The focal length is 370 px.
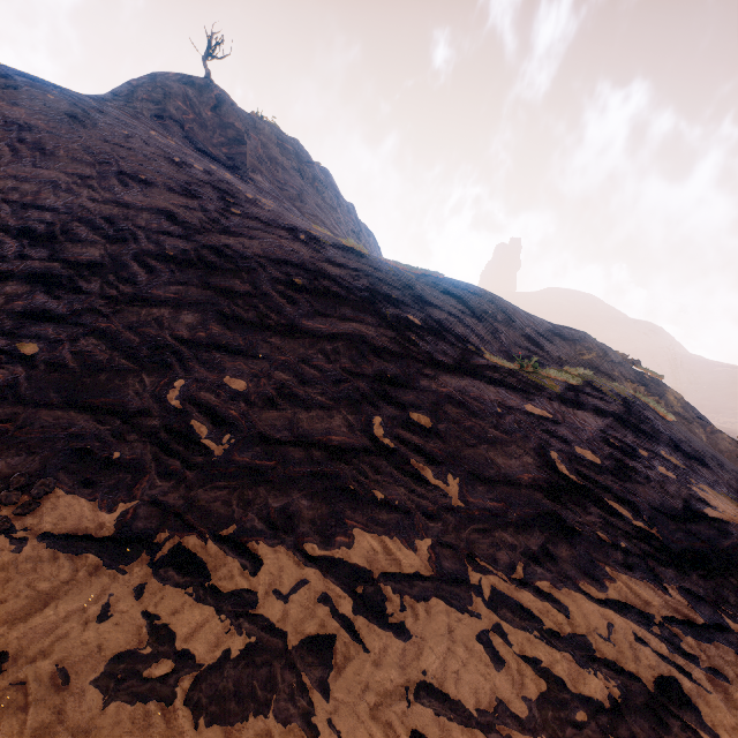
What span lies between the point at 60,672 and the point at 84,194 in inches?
457

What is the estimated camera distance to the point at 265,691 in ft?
8.08

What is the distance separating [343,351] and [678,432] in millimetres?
9145

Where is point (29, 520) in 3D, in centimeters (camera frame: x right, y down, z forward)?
(-300, 134, 326)

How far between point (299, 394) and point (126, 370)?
2.56 meters

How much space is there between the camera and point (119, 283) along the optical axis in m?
7.36

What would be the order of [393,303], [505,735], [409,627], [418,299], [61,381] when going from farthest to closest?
[418,299]
[393,303]
[61,381]
[409,627]
[505,735]

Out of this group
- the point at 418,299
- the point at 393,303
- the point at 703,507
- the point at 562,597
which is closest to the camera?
the point at 562,597

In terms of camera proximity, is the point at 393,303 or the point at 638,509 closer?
the point at 638,509

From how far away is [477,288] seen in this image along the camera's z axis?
13883mm

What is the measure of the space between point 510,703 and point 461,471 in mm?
2751

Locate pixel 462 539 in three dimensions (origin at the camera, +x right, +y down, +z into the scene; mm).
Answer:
(1062, 1921, 4168)

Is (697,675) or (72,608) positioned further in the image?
(697,675)

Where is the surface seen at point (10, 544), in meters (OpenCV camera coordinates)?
(-2.95, 1.45, 3.04)

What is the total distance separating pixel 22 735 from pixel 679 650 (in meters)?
5.10

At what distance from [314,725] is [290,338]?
5.70 meters

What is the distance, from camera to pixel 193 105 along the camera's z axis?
23766 millimetres

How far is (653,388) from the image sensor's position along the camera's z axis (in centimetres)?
1592

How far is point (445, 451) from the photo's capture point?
556 cm

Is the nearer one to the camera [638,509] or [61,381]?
[61,381]

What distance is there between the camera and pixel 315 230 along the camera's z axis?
1387 cm

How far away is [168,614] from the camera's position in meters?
2.78

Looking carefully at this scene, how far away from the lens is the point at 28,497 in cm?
348
